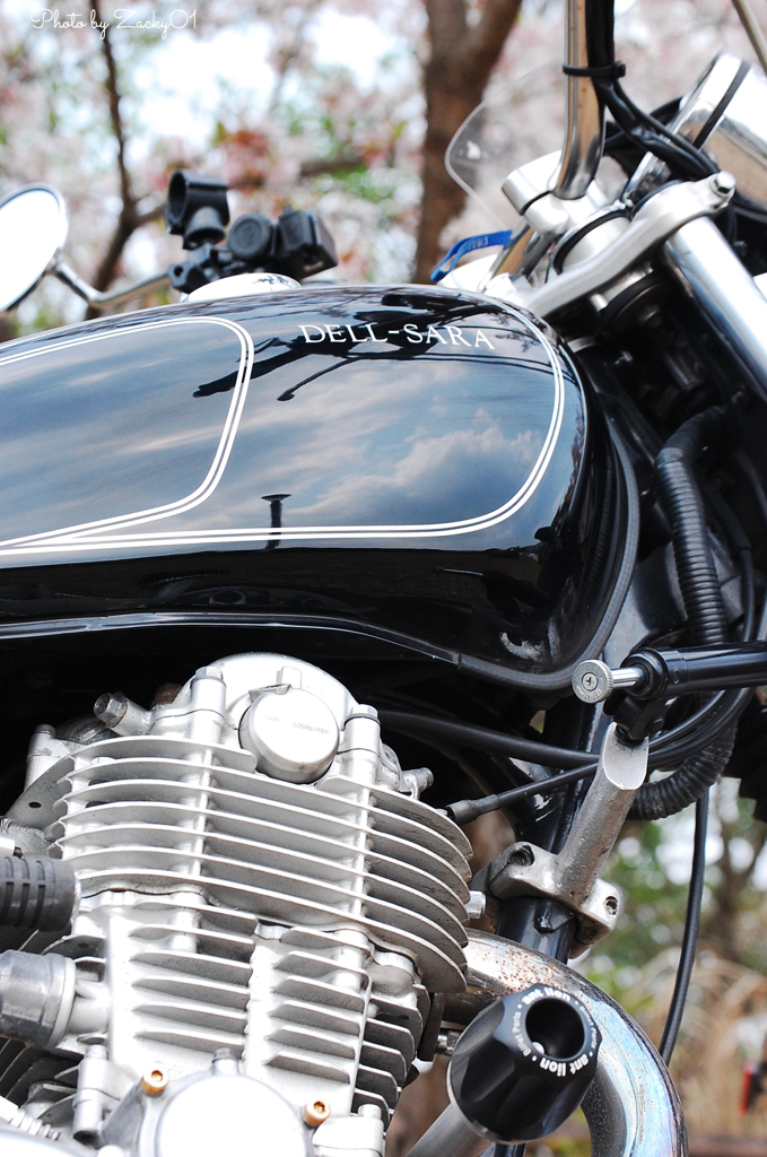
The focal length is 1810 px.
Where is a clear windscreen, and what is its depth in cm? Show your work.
Position in the image: (508, 137)
Edge pixels: (470, 196), (559, 60)
Span in the image = sqrt((559 - 470)^2 + (196 - 60)^2) = 163 px
Physical span ≈ 11.8 cm
Depth = focal length * physical span / span in the image = 1810 * 11.8 / 163 = 131.0 cm
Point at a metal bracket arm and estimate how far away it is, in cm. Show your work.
Position in the image: (582, 846)
Edge pixels: (552, 899), (644, 739)
Span in the image = sqrt((644 - 552)^2 + (899 - 739)^2) = 185 px
Physical span ≈ 9.5 cm
Depth = focal length * physical span / span in the image = 1810 * 9.5 / 185 = 92.9 cm
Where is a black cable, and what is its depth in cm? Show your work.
Position in the image: (687, 932)
Edge pixels: (669, 1062), (706, 791)
Span in the image = sqrt((706 - 669)^2 + (1062 - 791)^2) = 274 px
Physical span ≈ 15.6 cm
Depth = focal length * physical span / span in the image = 1810 * 15.6 / 274 = 103.1 cm
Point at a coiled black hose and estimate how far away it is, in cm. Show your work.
Position in the image: (696, 605)
Edge pixels: (681, 809), (696, 417)
Span in the image = sqrt((696 - 681)^2 + (809 - 417)^2) = 392 px
Physical span ≈ 21.9 cm
Depth = focal length * physical span / span in the image = 1810 * 21.9 / 392 = 101.1 cm
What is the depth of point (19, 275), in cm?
118.6
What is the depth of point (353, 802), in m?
0.818
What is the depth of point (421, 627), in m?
0.891
